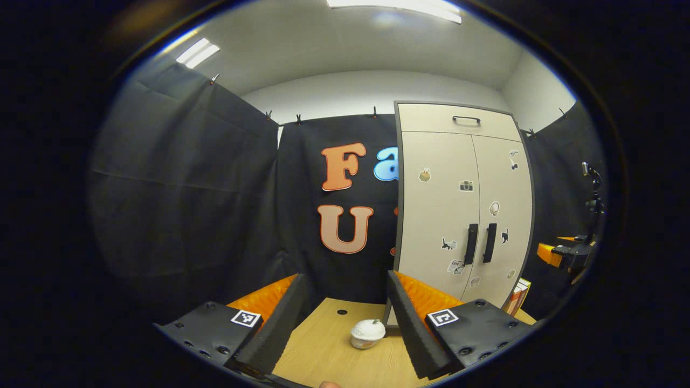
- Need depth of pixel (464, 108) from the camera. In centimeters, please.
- 48.1 cm.
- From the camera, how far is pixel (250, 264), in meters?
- 0.766 m.
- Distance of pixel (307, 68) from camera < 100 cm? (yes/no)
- No.
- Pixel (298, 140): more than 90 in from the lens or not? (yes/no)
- No.
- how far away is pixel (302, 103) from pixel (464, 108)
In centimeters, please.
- 232.3 cm.
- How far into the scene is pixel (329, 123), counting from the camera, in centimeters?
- 114.4 cm.
